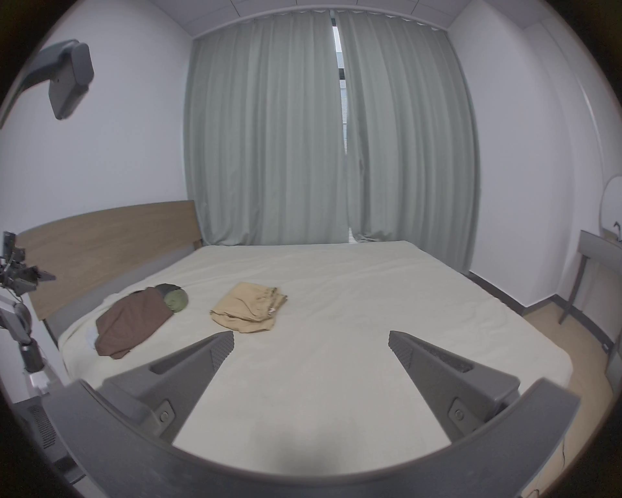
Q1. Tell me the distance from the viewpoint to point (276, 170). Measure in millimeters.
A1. 1324 millimeters.

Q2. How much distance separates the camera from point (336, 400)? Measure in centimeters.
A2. 27.2 centimeters.

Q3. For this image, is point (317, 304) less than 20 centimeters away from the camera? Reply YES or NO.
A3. NO.

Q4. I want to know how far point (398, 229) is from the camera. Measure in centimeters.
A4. 142.7 centimeters.

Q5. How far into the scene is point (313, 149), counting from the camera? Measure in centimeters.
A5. 124.4 centimeters.

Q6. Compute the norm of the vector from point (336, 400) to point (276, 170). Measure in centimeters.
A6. 147.5 centimeters.

